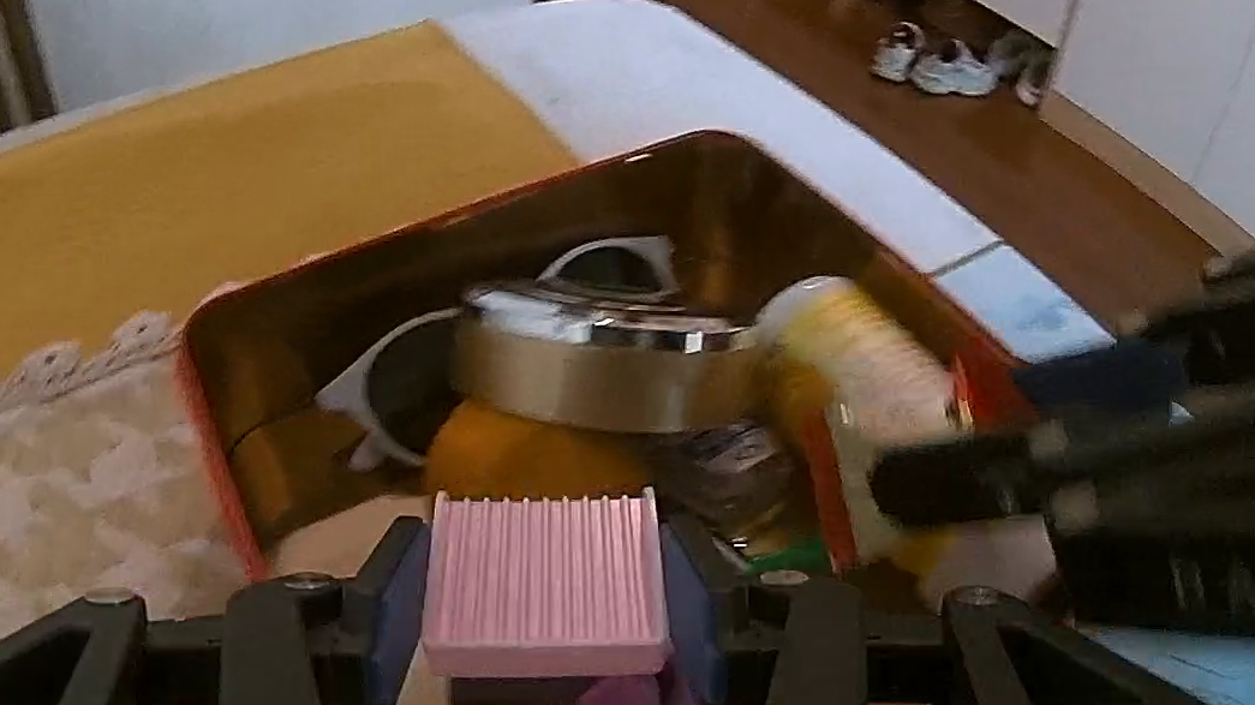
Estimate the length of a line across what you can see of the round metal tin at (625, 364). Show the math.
Real size ≈ 7.1 cm
Edge pixels: (456, 337), (755, 386)
Size in pixels = √((755 - 456)² + (386 - 337)²) = 303 px
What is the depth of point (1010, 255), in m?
0.333
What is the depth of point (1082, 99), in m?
1.664
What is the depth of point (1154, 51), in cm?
145.0
